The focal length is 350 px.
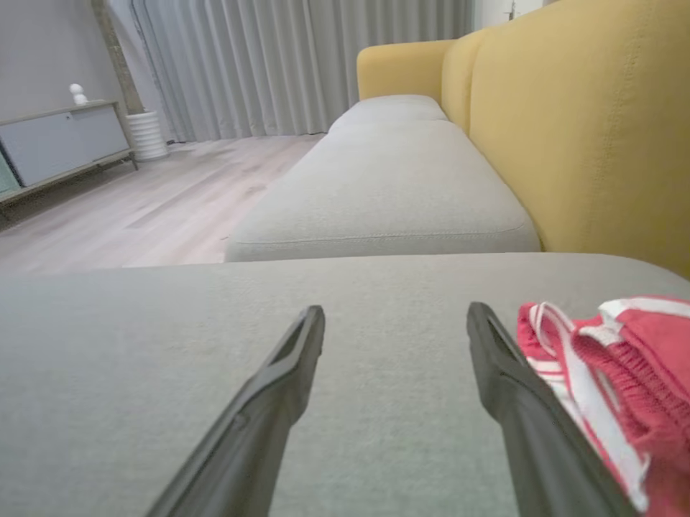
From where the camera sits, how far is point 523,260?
1.305 ft

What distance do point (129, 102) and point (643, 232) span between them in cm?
369.4

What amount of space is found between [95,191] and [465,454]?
290.3 cm

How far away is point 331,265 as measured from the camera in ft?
1.406

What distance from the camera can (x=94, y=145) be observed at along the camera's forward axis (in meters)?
2.570

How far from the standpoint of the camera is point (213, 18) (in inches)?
132.74

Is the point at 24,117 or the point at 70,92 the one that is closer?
the point at 24,117

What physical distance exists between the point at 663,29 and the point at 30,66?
3348 mm

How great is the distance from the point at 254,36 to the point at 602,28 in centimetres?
357.1

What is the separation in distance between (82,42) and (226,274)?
3.441m

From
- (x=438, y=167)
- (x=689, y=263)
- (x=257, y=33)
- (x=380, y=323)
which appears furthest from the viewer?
(x=257, y=33)

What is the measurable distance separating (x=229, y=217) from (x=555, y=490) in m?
1.801

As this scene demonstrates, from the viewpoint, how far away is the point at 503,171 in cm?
86.3

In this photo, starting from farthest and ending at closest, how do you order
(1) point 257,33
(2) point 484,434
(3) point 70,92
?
(1) point 257,33
(3) point 70,92
(2) point 484,434

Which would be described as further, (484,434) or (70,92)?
(70,92)

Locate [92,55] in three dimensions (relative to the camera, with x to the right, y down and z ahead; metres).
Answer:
(-1.908, -1.539, 2.969)

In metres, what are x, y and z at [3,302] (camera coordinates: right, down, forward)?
(-0.400, 0.053, 0.447)

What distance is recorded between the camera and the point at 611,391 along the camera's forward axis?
17.6 centimetres

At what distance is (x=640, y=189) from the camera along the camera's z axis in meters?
0.437

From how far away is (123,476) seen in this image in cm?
21.1

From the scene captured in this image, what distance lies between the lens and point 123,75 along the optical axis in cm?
310.1

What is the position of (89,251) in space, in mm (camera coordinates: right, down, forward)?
(-1057, -24, 1595)

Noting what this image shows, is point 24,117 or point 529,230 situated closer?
point 529,230
